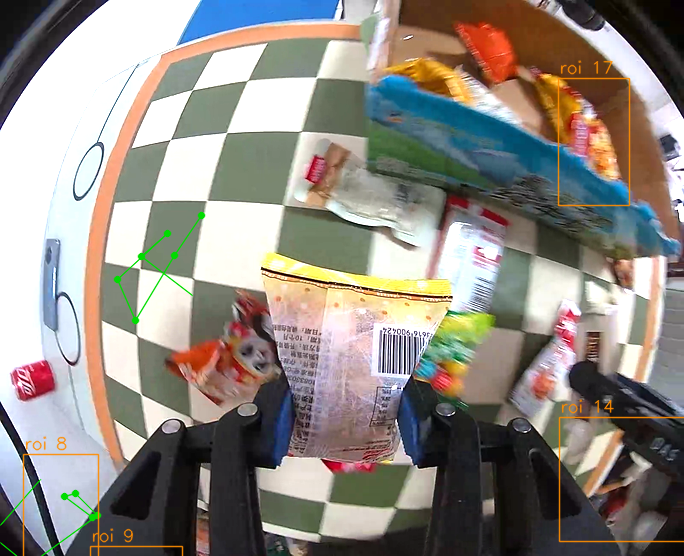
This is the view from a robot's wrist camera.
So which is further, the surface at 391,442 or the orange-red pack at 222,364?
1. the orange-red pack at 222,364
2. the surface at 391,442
1
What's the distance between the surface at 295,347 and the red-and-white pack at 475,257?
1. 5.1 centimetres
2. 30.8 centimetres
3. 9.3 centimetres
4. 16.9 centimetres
4
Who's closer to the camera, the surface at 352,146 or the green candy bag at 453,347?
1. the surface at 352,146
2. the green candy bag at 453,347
2
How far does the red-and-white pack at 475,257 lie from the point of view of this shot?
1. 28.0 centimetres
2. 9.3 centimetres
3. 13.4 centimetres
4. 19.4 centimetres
4
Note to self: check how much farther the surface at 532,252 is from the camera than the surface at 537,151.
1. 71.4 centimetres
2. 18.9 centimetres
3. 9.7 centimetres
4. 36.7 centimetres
3
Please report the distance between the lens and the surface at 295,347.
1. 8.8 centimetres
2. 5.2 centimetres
1
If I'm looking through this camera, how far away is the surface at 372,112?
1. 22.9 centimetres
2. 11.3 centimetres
2
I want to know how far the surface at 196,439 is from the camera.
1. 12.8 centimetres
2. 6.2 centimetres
2
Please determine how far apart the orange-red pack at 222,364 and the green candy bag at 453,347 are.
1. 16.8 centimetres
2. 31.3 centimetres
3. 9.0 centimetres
1
